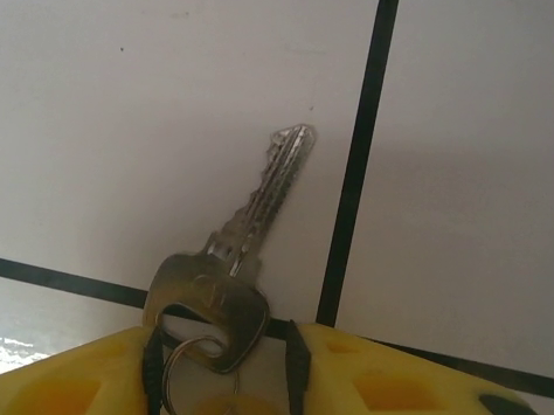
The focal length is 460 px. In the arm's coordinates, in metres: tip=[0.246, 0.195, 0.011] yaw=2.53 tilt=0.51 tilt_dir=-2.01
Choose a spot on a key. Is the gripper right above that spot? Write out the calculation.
Key: pixel (244, 246)
Spot straight below the gripper: (225, 348)
Offset right in the image ≈ 0.005 m
Offset up in the image ≈ 0.021 m
Image right, in the arm's axes = (cos(yaw), sin(yaw)) = (cos(2.53), sin(2.53)) = (-0.819, 0.574)
Image up, in the arm's axes = (-sin(yaw), cos(yaw)) = (-0.574, -0.819)
Move = offset right × image right + offset up × image up = 0.005 × (-0.819, 0.574) + 0.021 × (-0.574, -0.819) = (-0.016, -0.014) m
New position = tip + move = (0.246, 0.195) + (-0.016, -0.014) = (0.230, 0.181) m
Distance to move = √((-0.016)² + (-0.014)²) = 0.021 m
Lined up (within 0.02 m)? 0.021 ≥ 0.02, so no
